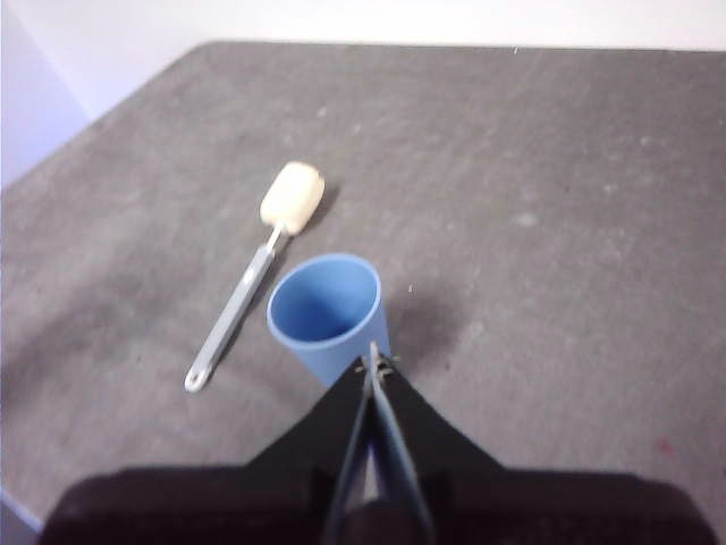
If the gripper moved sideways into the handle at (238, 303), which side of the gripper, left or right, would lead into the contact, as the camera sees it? left
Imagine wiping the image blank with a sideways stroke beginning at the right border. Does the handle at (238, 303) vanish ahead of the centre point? no
